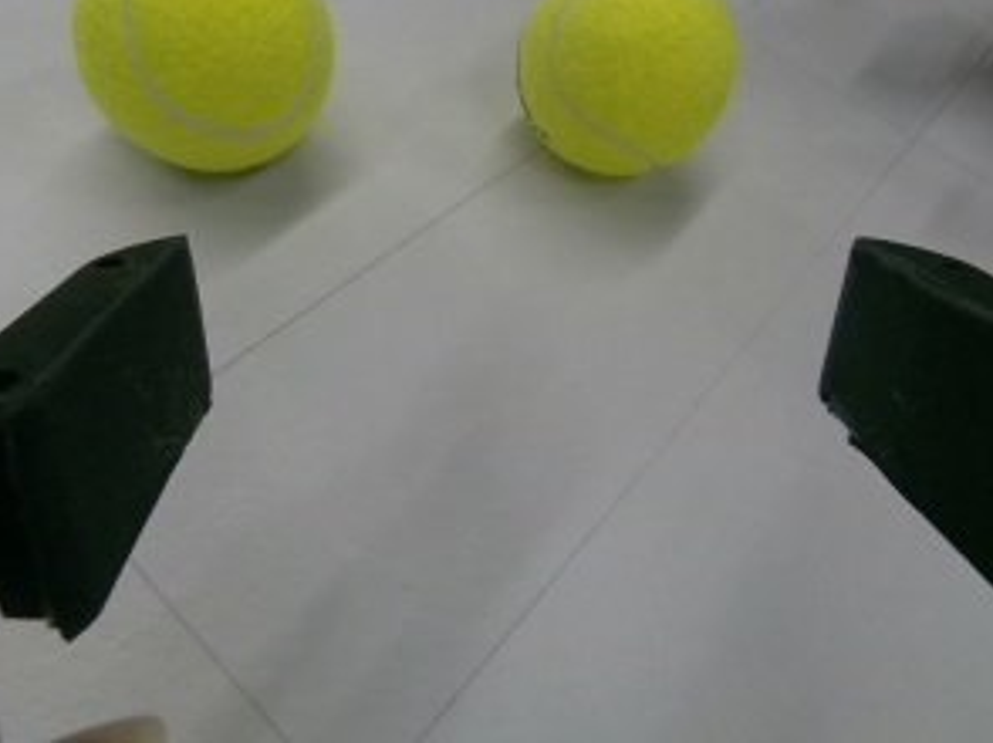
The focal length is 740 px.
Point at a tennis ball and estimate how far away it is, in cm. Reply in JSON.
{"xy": [204, 38], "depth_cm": 17.1}
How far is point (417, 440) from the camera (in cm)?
17.9
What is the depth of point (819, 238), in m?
0.249
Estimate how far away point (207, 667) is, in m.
0.143
